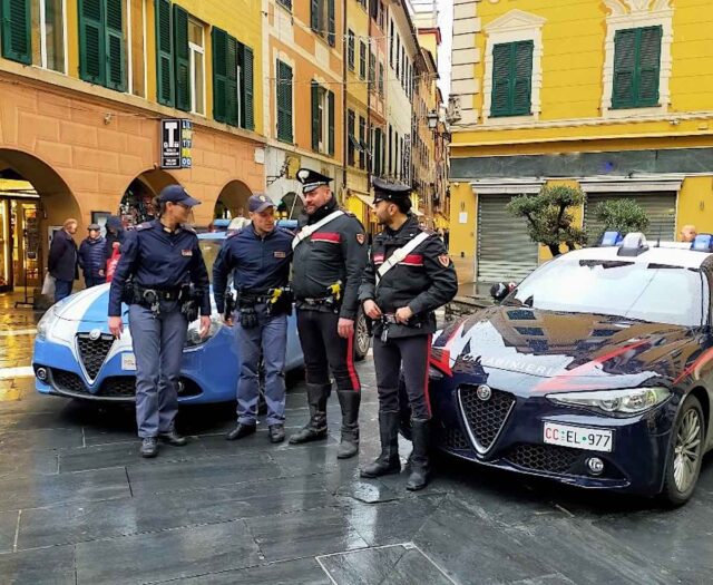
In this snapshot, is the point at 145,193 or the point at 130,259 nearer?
the point at 130,259

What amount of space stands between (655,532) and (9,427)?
4.57 m

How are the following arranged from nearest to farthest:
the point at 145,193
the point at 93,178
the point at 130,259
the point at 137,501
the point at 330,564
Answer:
1. the point at 330,564
2. the point at 137,501
3. the point at 130,259
4. the point at 93,178
5. the point at 145,193

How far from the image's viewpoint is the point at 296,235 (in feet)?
16.5

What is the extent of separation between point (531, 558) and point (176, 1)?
47.5 ft

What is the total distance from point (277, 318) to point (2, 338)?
21.0 feet

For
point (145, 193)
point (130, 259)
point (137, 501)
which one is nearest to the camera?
point (137, 501)

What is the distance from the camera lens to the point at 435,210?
62406 millimetres

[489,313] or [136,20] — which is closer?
[489,313]

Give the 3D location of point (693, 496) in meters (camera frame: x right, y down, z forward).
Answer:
(1.99, 1.20, 4.20)

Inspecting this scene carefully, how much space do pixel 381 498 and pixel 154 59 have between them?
12.6 metres

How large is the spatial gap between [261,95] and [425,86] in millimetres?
35652

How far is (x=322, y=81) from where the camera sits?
2298 centimetres

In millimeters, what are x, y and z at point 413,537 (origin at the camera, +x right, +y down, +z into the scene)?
(287, 1227, 3568)

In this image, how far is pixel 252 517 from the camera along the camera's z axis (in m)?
3.79

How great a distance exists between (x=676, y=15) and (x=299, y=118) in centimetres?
1026

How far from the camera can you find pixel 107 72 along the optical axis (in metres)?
13.1

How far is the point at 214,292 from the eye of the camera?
17.2ft

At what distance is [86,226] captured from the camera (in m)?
12.8

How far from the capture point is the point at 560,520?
3799 millimetres

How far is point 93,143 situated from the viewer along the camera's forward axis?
12.9 metres

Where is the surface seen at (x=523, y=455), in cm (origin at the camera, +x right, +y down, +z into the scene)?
(92, 89, 392)
